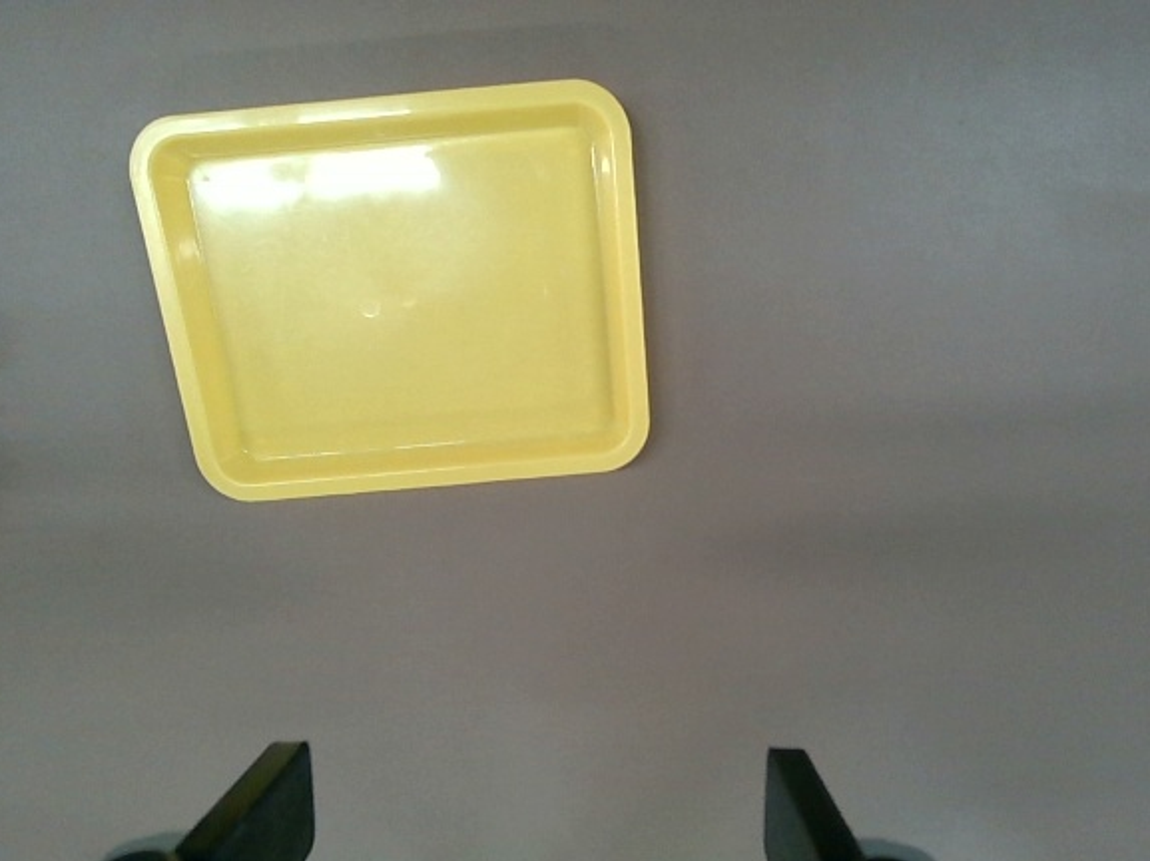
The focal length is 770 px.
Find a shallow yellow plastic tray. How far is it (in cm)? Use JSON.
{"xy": [399, 278], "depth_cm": 55.6}
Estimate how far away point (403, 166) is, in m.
0.536
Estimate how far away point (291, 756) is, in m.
0.141
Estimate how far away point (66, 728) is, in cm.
65.4
